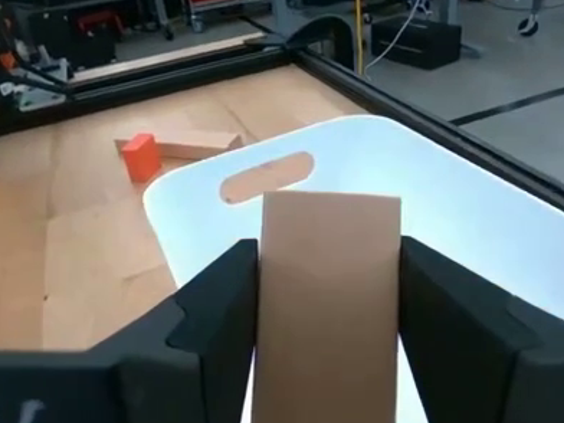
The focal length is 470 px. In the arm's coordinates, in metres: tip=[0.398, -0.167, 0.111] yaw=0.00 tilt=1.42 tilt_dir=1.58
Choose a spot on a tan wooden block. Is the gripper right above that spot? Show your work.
Tan wooden block: at (327, 304)
Where the gripper would land: (318, 256)
Error right in the image ≈ 0.000 m
Error up in the image ≈ -0.017 m
Image right, in the arm's axes = (cos(yaw), sin(yaw)) = (cos(0.00), sin(0.00)) = (1.000, 0.000)
Image up, in the arm's axes = (-sin(yaw), cos(yaw)) = (0.000, 1.000)
Move = error right × image right + error up × image up = 0.000 × (1.000, 0.000) + (-0.017) × (0.000, 1.000) = (0.000, -0.017) m
New position = tip + move = (0.398, -0.167) + (0.000, -0.017) = (0.398, -0.184) m
Length of the move = √(0.000² + (-0.017)²) = 0.017 m
Lined up (within 0.02 m)? 0.017 < 0.02, so yes
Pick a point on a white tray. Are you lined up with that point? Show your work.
White tray: at (504, 225)
Where the gripper would land: (318, 256)
Error right in the image ≈ 0.079 m
Error up in the image ≈ 0.071 m
Image right, in the arm's axes = (cos(yaw), sin(yaw)) = (cos(0.00), sin(0.00)) = (1.000, 0.000)
Image up, in the arm's axes = (-sin(yaw), cos(yaw)) = (0.000, 1.000)
Move = error right × image right + error up × image up = 0.079 × (1.000, 0.000) + 0.071 × (0.000, 1.000) = (0.079, 0.071) m
New position = tip + move = (0.398, -0.167) + (0.079, 0.071) = (0.477, -0.096) m
Length of the move = √(0.079² + 0.071²) = 0.106 m
Lined up (within 0.02 m)? 0.106 ≥ 0.02, so no
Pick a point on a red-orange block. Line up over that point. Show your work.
Red-orange block: at (140, 157)
Where the gripper would land: (318, 256)
Error right in the image ≈ -0.129 m
Error up in the image ≈ 0.248 m
Image right, in the arm's axes = (cos(yaw), sin(yaw)) = (cos(0.00), sin(0.00)) = (1.000, 0.000)
Image up, in the arm's axes = (-sin(yaw), cos(yaw)) = (0.000, 1.000)
Move = error right × image right + error up × image up = -0.129 × (1.000, 0.000) + 0.248 × (0.000, 1.000) = (-0.129, 0.248) m
New position = tip + move = (0.398, -0.167) + (-0.129, 0.248) = (0.269, 0.081) m
Length of the move = √((-0.129)² + 0.248²) = 0.280 m
Lined up to begin with (within 0.02 m)? 0.280 ≥ 0.02, so no
